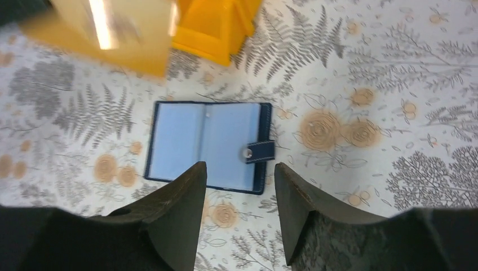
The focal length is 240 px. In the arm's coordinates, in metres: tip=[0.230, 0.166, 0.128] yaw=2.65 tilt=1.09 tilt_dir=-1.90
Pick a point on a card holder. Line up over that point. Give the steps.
Card holder: pixel (224, 127)
Spot straight below the gripper: (276, 176)
Gap right in the picture ~ -0.055 m
Gap up in the picture ~ 0.056 m
Picture right, in the arm's axes = (cos(yaw), sin(yaw)) = (cos(2.65), sin(2.65)) = (-0.882, 0.472)
Picture up, in the arm's axes = (-sin(yaw), cos(yaw)) = (-0.472, -0.882)
Move = gap right * picture right + gap up * picture up = -0.055 * (-0.882, 0.472) + 0.056 * (-0.472, -0.882) = (0.022, -0.075) m
New position = tip + move = (0.230, 0.166) + (0.022, -0.075) = (0.252, 0.091) m
Distance to move = sqrt(0.022**2 + (-0.075)**2) = 0.078 m
Lined up to begin with (within 0.02 m)? 0.078 >= 0.02, so no
